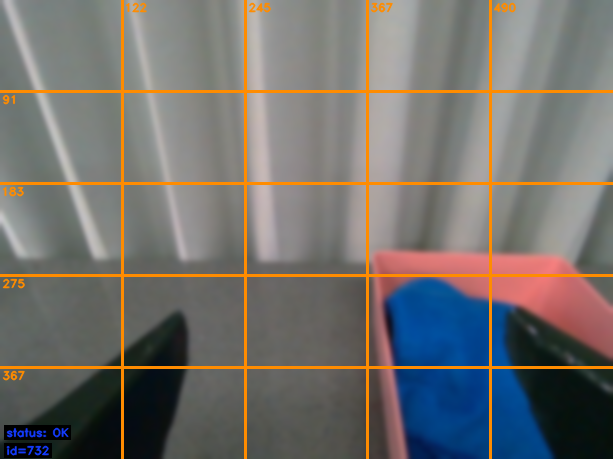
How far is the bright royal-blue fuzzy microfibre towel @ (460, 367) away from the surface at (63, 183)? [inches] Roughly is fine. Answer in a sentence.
The distance is about 26 in.
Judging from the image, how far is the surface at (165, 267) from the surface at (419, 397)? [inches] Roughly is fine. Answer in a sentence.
My estimate is 19 in.
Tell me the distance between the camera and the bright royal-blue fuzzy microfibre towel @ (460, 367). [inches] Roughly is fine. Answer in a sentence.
The depth is 14 in.
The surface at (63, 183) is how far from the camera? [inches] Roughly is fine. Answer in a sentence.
I'd say 25 in.
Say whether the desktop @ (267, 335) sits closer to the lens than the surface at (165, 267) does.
yes
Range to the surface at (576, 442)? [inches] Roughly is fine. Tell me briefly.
Maybe 3 in.
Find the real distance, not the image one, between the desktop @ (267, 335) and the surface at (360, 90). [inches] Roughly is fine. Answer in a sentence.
It's about 14 in.
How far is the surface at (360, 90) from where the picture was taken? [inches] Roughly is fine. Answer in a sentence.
The surface at (360, 90) sits about 21 in away.
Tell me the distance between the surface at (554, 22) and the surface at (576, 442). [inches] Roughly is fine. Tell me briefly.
Close to 23 in.
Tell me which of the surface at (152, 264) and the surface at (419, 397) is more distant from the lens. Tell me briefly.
Probably the surface at (152, 264).
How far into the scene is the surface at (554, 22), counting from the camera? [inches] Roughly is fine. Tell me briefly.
Approximately 19 in.
